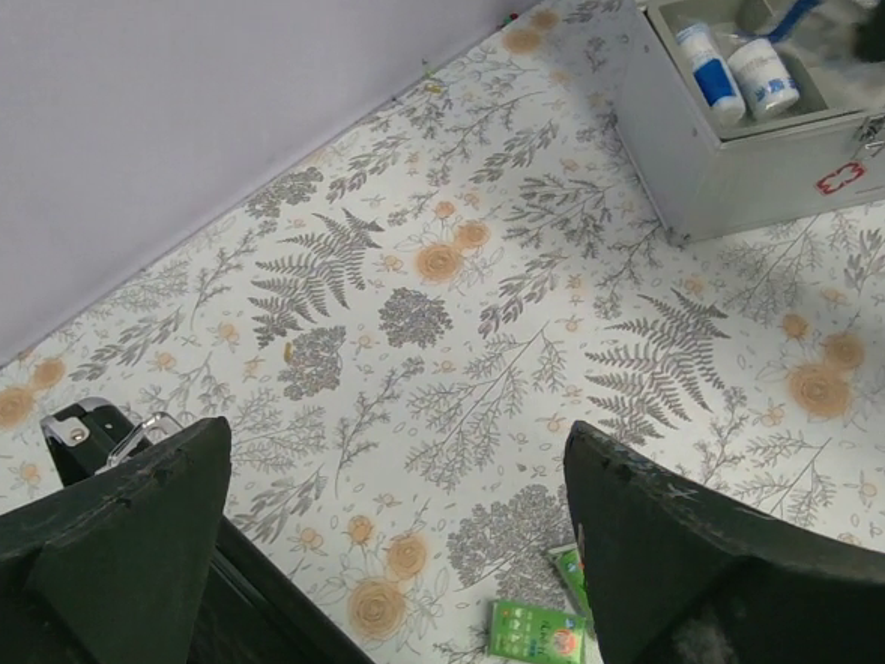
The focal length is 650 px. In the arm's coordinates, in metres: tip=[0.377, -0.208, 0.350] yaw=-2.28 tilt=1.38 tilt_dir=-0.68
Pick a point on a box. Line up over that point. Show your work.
Box: at (750, 175)
Where the gripper would land: (447, 617)
Error right in the image ≈ 0.238 m
Error up in the image ≈ 0.295 m
Image right, in the arm's axes = (cos(yaw), sin(yaw)) = (cos(-2.28), sin(-2.28)) = (-0.651, -0.759)
Image up, in the arm's axes = (-sin(yaw), cos(yaw)) = (0.759, -0.651)
Move = error right · image right + error up · image up = 0.238 · (-0.651, -0.759) + 0.295 · (0.759, -0.651) = (0.069, -0.373) m
New position = tip + move = (0.377, -0.208) + (0.069, -0.373) = (0.446, -0.581) m
Length of the move = √(0.069² + (-0.373)²) = 0.379 m
Lined up before the move (within 0.02 m)? 0.379 ≥ 0.02, so no
